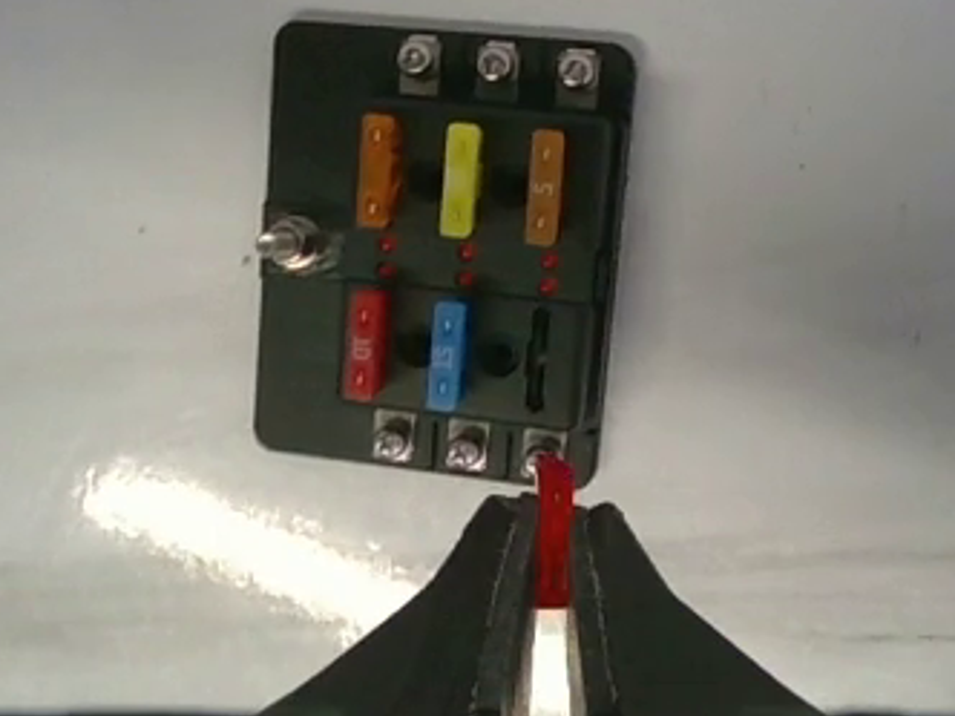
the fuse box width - 0.068 m
